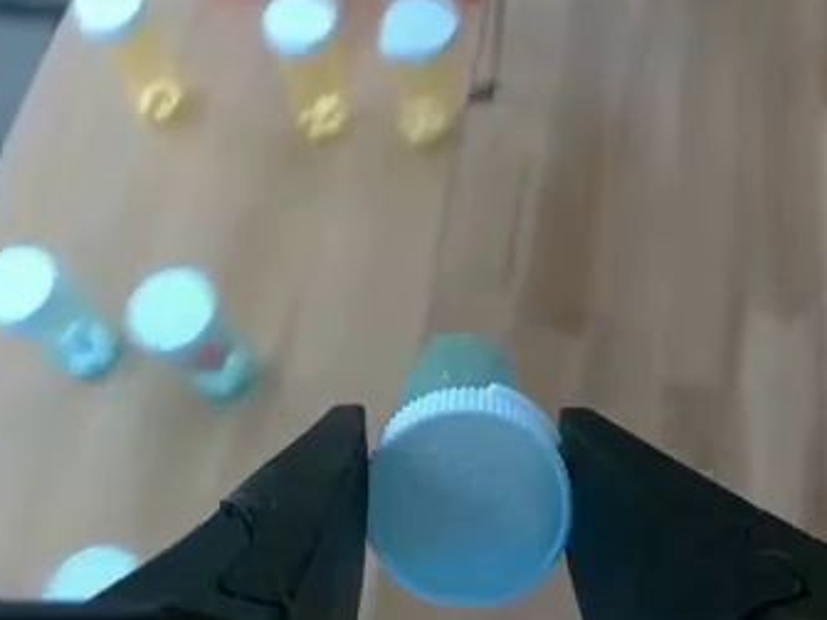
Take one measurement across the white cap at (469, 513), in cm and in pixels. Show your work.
Actual size ≈ 2.6 cm
Edges: (469, 389), (469, 606)
Size in the image = 606 - 389 = 217 px
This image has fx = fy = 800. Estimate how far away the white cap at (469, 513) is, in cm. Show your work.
Depth = focal length · actual size / size in the image = 800 · 2.6 / 217 = 9.6 cm
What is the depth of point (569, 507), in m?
0.10
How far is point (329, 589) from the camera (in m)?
0.07
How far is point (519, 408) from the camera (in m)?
0.10
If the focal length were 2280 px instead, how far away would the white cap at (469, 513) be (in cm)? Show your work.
Depth = focal length · actual size / size in the image = 2280 · 2.6 / 217 = 27.3 cm
